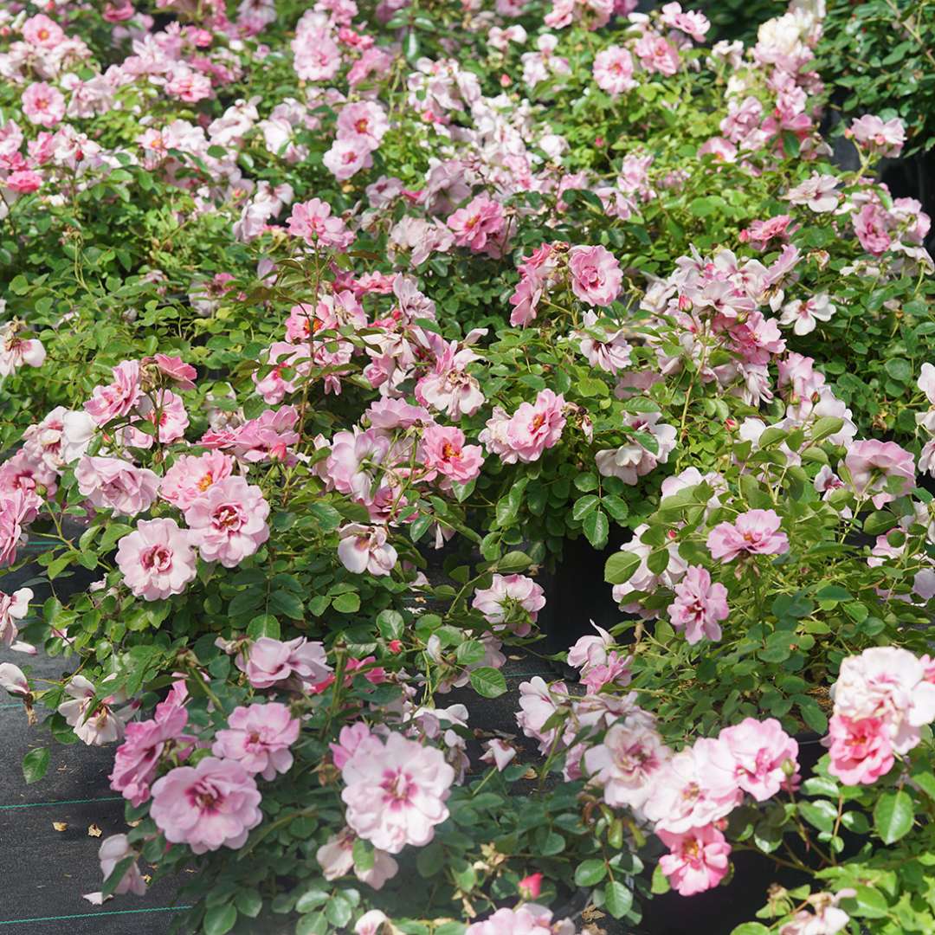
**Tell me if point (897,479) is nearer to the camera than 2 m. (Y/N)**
Y

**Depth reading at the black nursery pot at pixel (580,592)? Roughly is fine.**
About 1.8 m from the camera.

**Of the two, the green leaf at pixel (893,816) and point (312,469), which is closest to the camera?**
The green leaf at pixel (893,816).

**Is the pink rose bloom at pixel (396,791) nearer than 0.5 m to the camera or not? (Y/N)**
N

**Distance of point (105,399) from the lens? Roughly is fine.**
Maybe 1.5 m.

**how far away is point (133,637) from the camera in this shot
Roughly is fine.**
It's about 1.5 m away.

